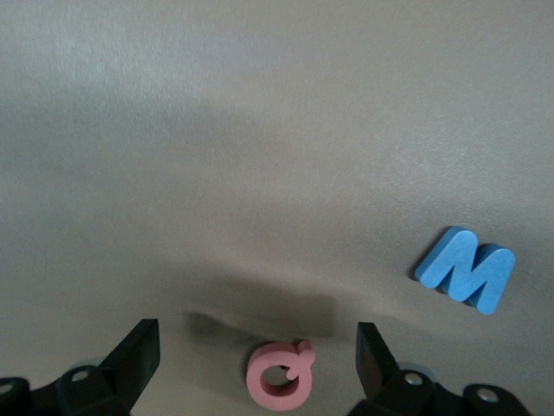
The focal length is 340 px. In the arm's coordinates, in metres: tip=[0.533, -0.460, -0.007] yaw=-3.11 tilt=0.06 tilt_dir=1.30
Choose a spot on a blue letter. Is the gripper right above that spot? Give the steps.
Blue letter: at (470, 273)
Going straight down, the gripper lands at: (258, 338)
Offset right in the image: about 0.096 m
Offset up in the image: about 0.035 m
Image right, in the arm's axes = (cos(yaw), sin(yaw)) = (cos(-3.11), sin(-3.11)) = (-1.000, -0.032)
Image up, in the arm's axes = (-sin(yaw), cos(yaw)) = (0.032, -1.000)
Move = offset right * image right + offset up * image up = 0.096 * (-1.000, -0.032) + 0.035 * (0.032, -1.000) = (-0.095, -0.038) m
Target = tip + move = (0.533, -0.460) + (-0.095, -0.038) = (0.438, -0.498) m
Distance to move = sqrt((-0.095)^2 + (-0.038)^2) = 0.102 m
Lined up (within 0.02 m)? 0.102 >= 0.02, so no
